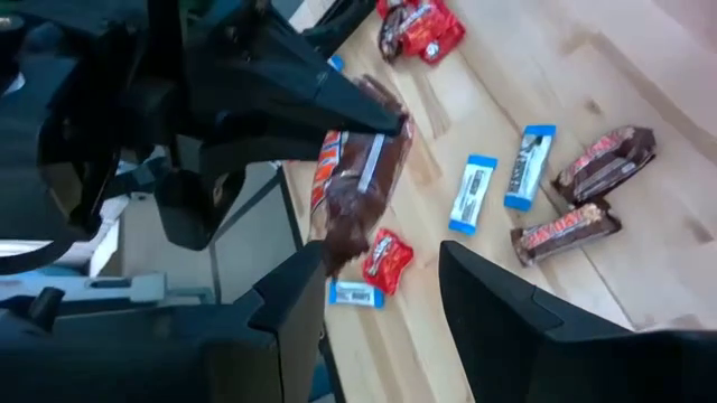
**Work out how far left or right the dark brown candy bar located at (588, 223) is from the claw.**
right by 20.4 centimeters

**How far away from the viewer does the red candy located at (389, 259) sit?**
48.0 centimeters

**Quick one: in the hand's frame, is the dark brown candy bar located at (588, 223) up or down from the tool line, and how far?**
down by 8.4 centimeters

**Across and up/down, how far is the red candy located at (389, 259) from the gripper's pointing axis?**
right by 3.1 centimeters, down by 18.7 centimeters

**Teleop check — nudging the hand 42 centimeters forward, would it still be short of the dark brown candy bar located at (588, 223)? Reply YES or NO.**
NO

